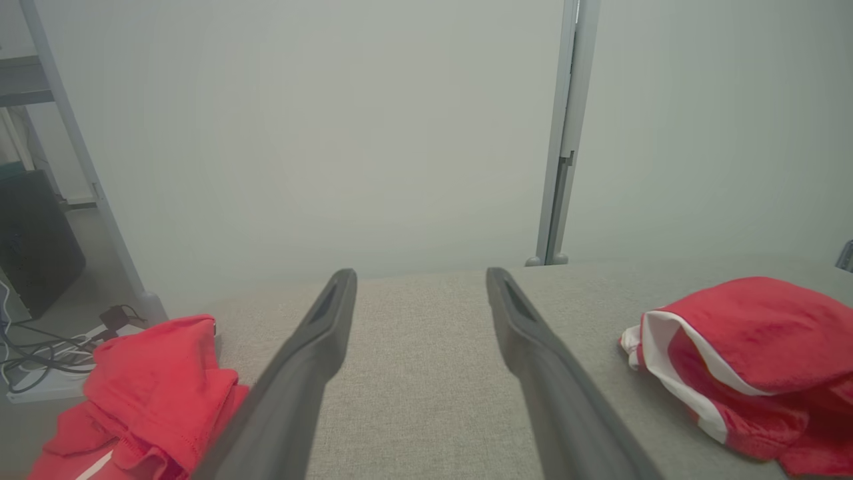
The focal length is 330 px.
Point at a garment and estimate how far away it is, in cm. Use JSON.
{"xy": [744, 347], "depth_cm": 22.5}
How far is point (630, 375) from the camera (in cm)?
30.8
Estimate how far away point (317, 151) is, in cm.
67.4
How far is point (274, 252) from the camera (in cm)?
75.0
